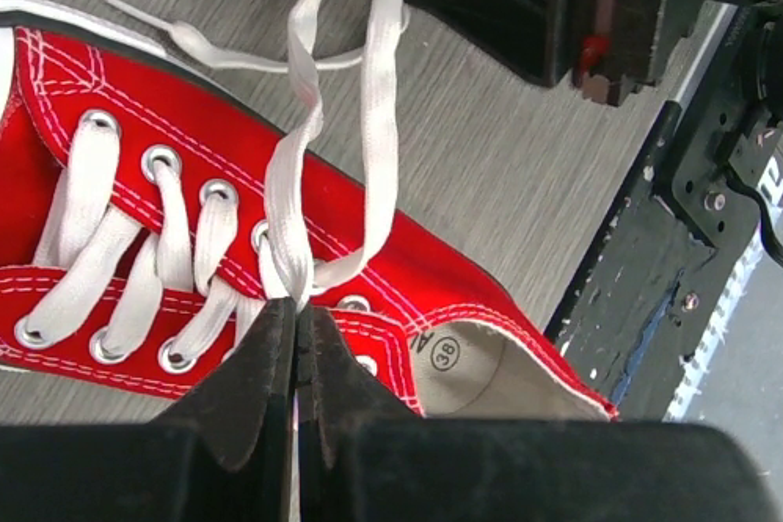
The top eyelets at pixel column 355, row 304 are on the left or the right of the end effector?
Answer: Looks like right.
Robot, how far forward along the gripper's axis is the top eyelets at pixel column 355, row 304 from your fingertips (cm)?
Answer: 1.6 cm more.
